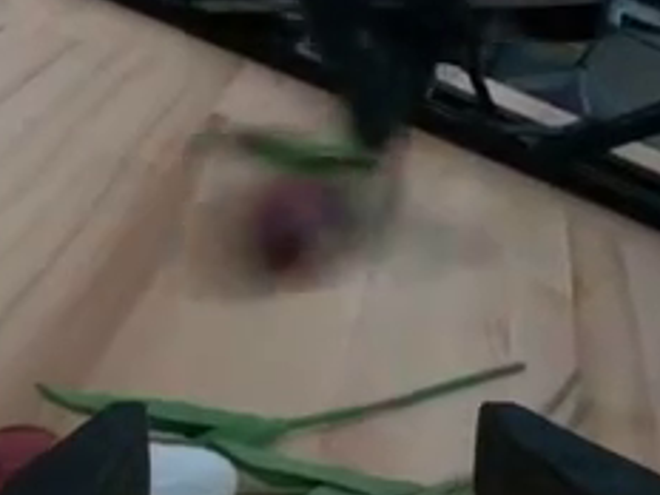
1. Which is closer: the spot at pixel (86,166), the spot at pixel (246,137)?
The spot at pixel (86,166)
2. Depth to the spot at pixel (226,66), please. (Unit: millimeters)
728 millimetres
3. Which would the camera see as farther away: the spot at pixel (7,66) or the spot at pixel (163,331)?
The spot at pixel (7,66)
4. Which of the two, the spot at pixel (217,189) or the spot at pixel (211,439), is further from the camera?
The spot at pixel (217,189)
